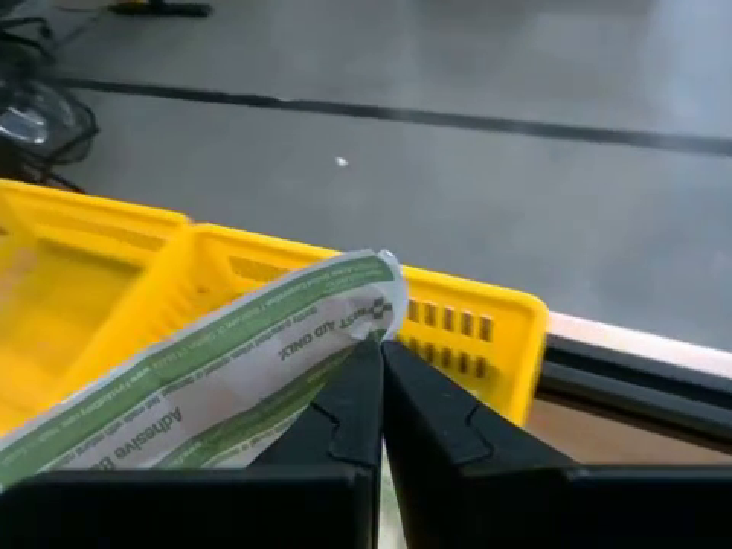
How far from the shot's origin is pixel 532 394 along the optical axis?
0.672 ft

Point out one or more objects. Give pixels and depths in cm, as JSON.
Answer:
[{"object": "green-striped strip", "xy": [209, 374], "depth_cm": 10.5}]

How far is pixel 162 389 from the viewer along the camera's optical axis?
0.104m

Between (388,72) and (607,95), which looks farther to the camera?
(388,72)

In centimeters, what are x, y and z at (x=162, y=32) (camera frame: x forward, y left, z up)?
(252.5, 106.9, 126.8)

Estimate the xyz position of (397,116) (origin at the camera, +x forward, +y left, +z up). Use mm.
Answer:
(1751, -108, 555)

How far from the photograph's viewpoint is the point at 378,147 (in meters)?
1.663

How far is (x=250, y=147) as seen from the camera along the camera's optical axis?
5.803ft

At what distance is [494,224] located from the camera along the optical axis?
1381 millimetres

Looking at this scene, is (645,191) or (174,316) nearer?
(174,316)

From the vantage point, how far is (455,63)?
191.4 centimetres

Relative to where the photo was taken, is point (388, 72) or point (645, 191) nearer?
point (645, 191)

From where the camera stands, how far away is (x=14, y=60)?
2407mm

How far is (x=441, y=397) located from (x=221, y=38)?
2664mm

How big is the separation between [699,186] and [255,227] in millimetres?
1237

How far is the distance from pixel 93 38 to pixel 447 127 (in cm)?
215.5

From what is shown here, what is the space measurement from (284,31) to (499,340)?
2.464 m

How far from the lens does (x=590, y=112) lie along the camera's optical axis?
161.7 centimetres
